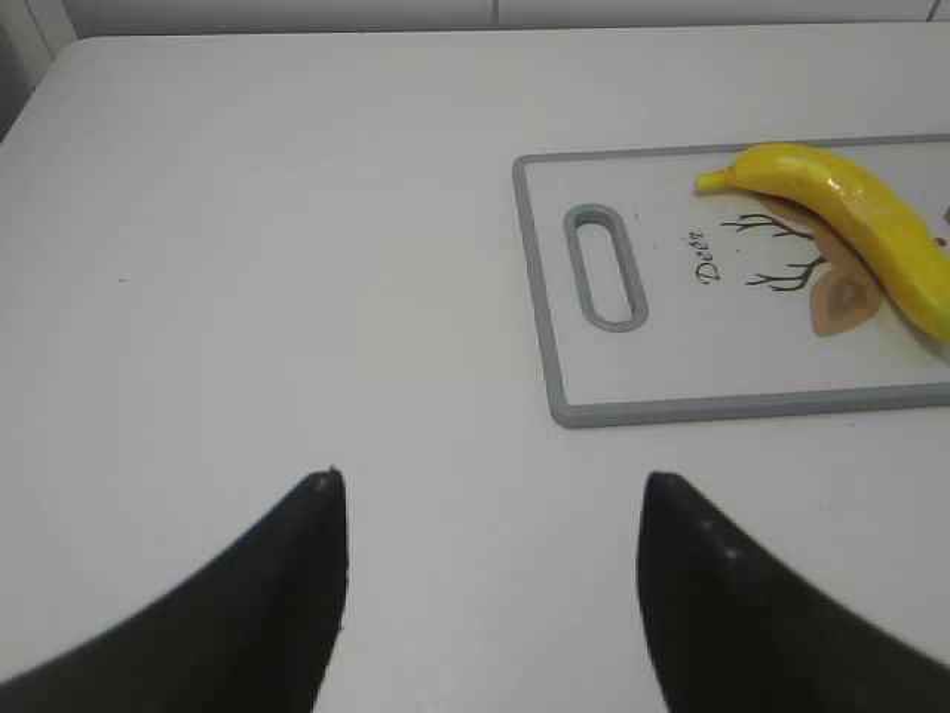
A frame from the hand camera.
> vector from the fingertips to the deer drawing, camera axes (x right, y down, z forward), in cm?
(21.9, -5.5, 32.1)
> With the camera at the origin and axes x right, y down, z forward, what are the coordinates of the banana in cm?
(22.9, -8.8, 45.7)
